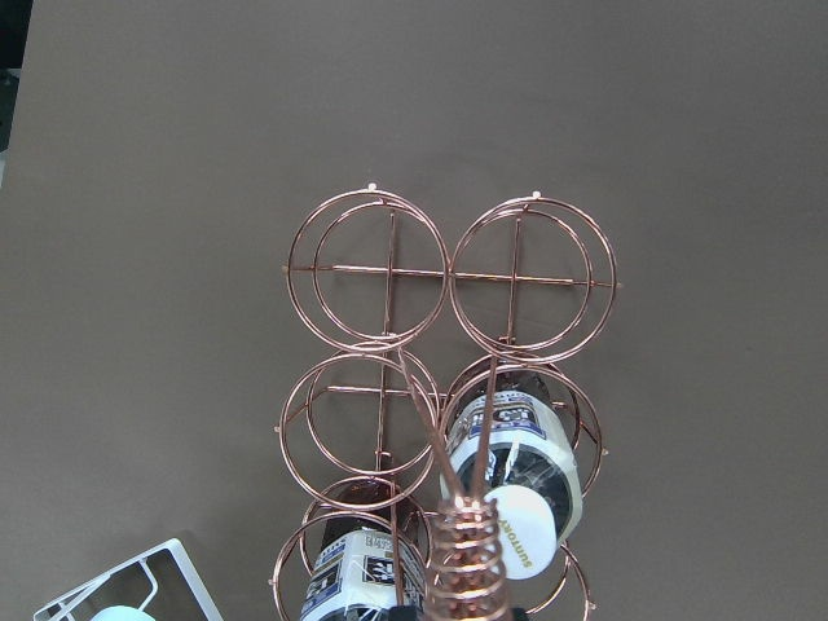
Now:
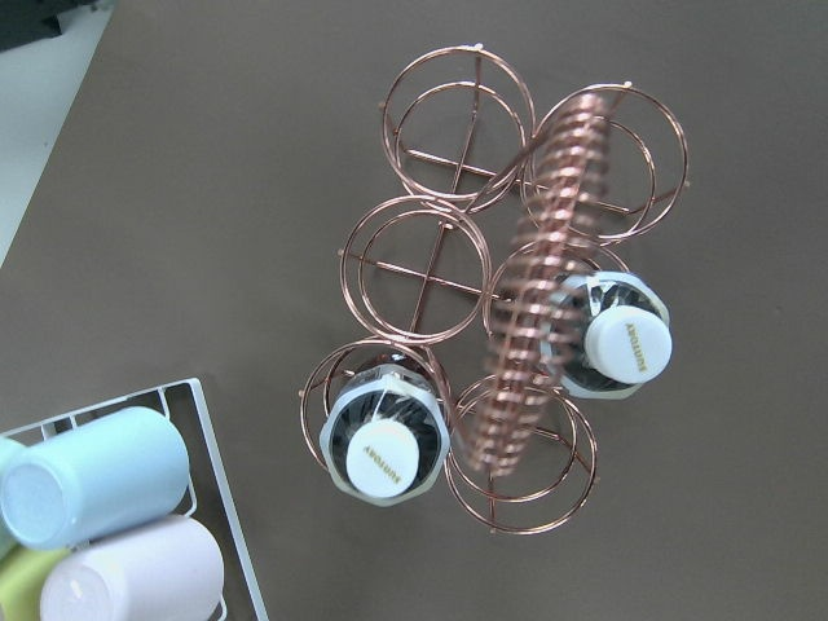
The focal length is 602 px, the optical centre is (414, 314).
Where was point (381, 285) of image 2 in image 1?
[337, 409]
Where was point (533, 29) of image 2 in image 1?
[435, 116]
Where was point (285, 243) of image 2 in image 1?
[233, 384]
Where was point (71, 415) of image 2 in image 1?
[61, 602]
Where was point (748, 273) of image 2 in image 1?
[708, 318]
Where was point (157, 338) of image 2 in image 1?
[125, 505]
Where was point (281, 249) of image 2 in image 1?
[230, 390]
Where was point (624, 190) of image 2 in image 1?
[562, 263]
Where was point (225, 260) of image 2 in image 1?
[176, 413]
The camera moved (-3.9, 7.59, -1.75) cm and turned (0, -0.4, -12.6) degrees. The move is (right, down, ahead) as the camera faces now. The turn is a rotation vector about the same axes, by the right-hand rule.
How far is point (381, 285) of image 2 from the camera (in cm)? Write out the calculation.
In image 1: (337, 409)
Lens distortion: small
Corrected for the turn = (337, 409) rotated by (0, 0.4, 12.6) degrees = (322, 390)
Parallax in y = 390 - 285 = 105 px
Pixels from centre = 390 - 314 = 76 px
Depth = (focal length * move down - pixels from centre * move ahead) / parallax = (602 * 7.59 - 76 * (-1.75)) / 105 = (4569.18 - (-133)) / 105 = 4702.18 / 105 = 44.8 cm
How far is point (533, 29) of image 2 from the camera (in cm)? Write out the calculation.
In image 1: (435, 116)
Lens distortion: small
Corrected for the turn = (435, 116) rotated by (0, 0.4, 12.6) degrees = (482, 126)
Parallax in y = 126 - 29 = 97 px
Pixels from centre = 126 - 314 = -188 px
Depth = (focal length * move down - pixels from centre * move ahead) / parallax = (602 * 7.59 - (-188) * (-1.75)) / 97 = (4569.18 - 329) / 97 = 4240.18 / 97 = 43.7 cm
